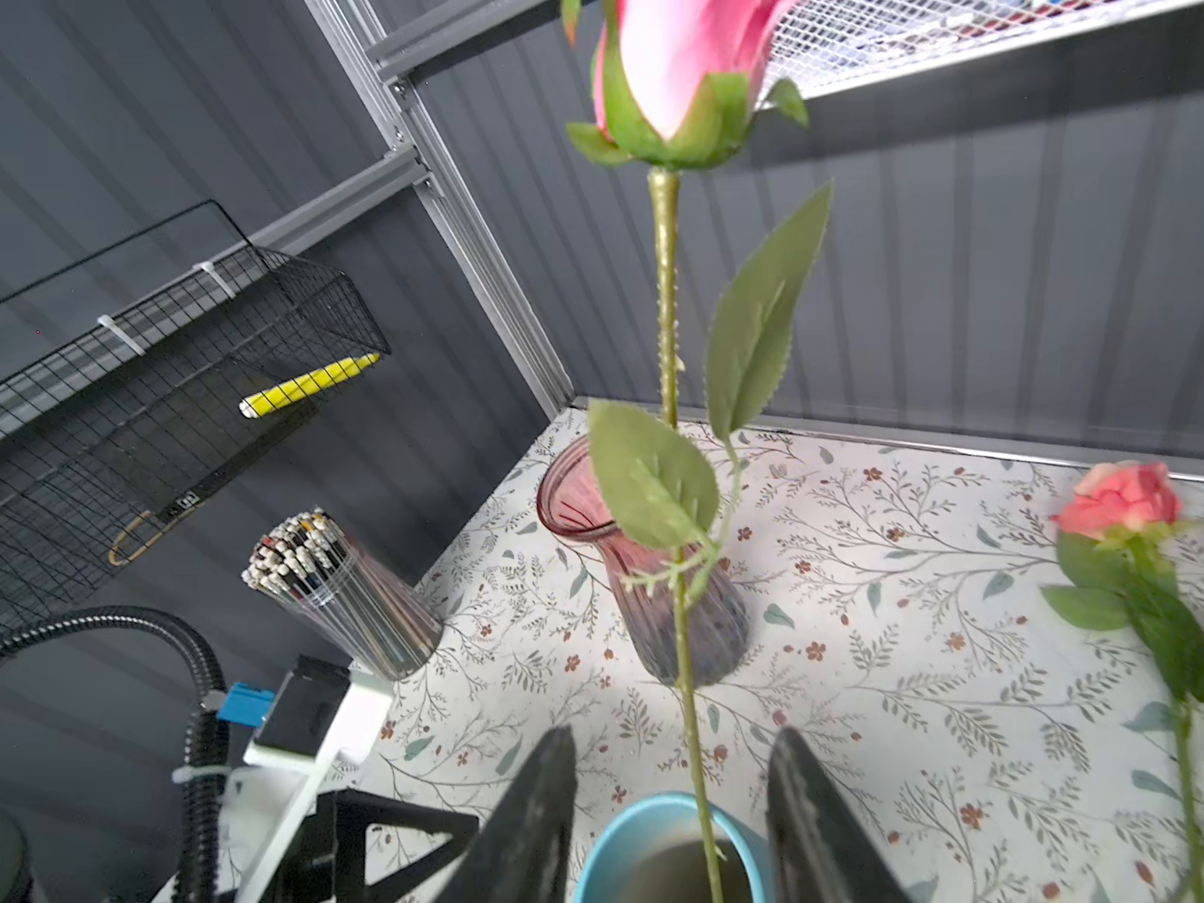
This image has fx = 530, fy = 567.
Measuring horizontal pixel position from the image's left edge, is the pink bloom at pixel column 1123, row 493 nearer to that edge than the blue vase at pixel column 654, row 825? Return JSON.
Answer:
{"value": "no"}
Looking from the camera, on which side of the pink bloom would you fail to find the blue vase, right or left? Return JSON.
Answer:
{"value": "right"}
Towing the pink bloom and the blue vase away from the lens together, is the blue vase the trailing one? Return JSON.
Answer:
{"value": "yes"}
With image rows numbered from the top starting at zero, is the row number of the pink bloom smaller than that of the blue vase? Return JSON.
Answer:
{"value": "yes"}
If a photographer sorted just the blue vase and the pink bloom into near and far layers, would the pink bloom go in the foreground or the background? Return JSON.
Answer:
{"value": "the background"}
